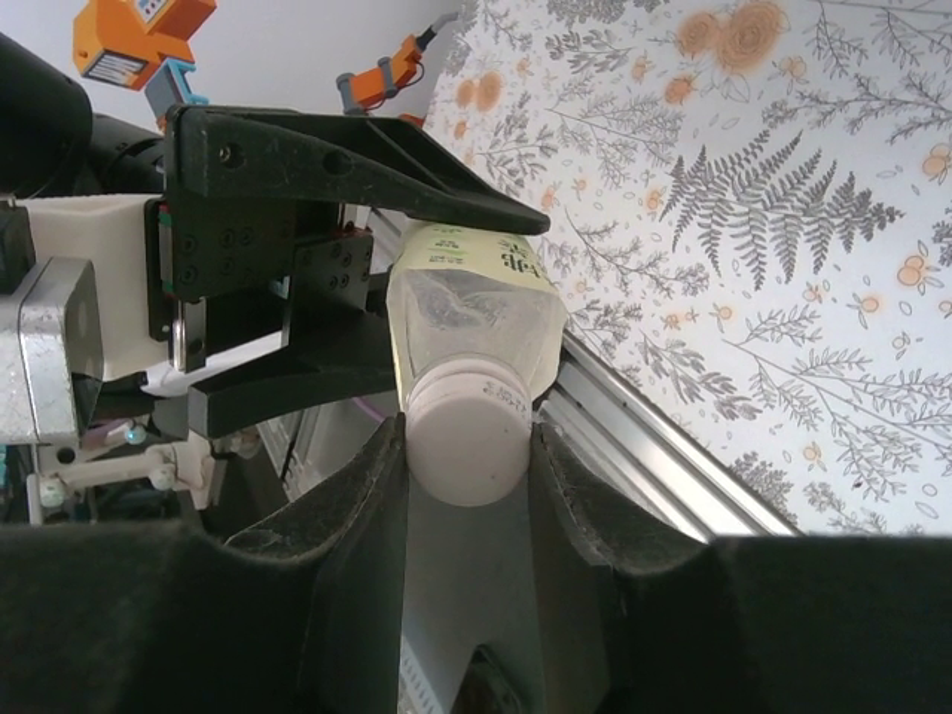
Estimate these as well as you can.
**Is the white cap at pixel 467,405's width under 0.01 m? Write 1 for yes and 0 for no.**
0

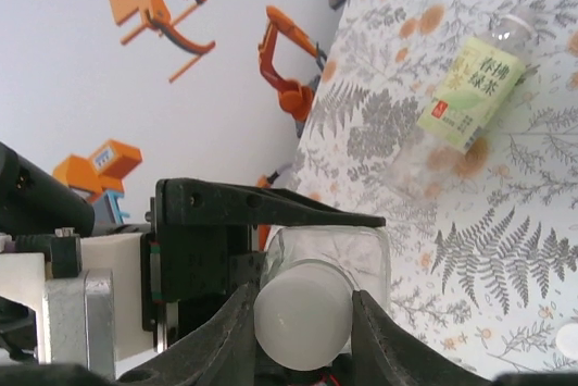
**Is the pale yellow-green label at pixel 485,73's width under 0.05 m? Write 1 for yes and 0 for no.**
0

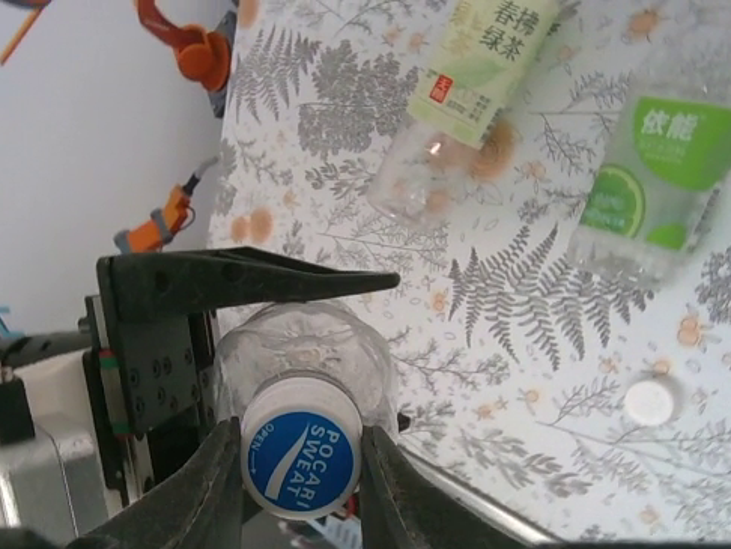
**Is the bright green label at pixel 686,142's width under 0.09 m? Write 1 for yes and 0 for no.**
1

